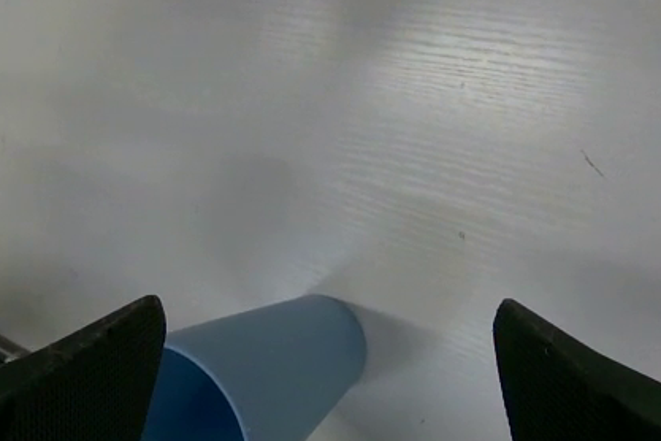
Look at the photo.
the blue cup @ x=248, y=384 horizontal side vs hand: Left.
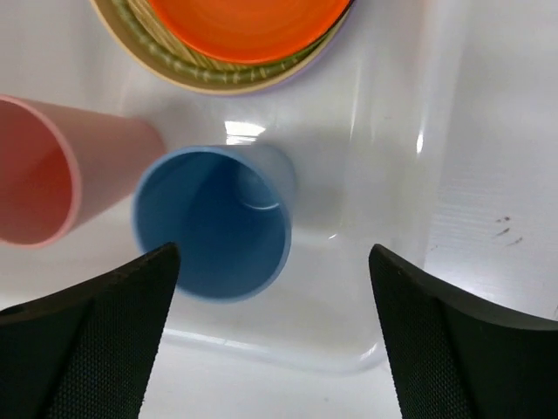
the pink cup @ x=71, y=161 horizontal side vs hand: Left.
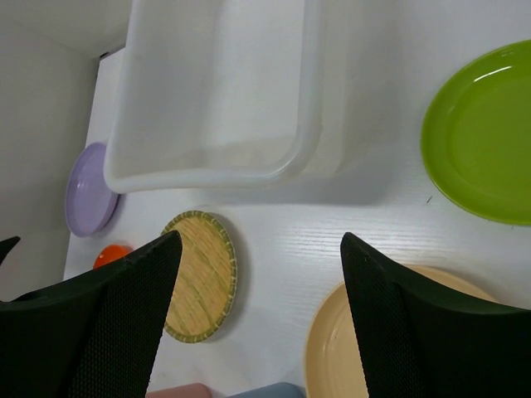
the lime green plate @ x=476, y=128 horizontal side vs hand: Right.
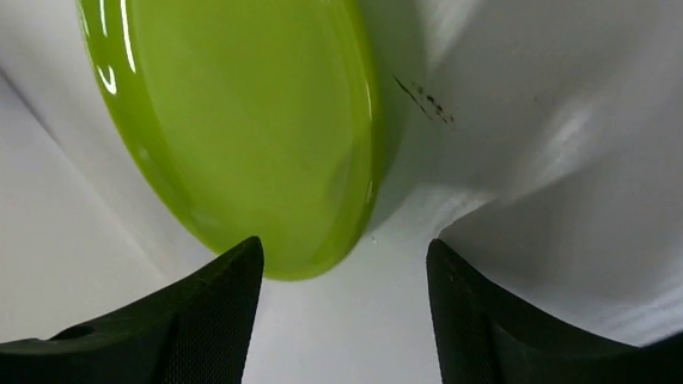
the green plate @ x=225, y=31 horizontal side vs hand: Left.
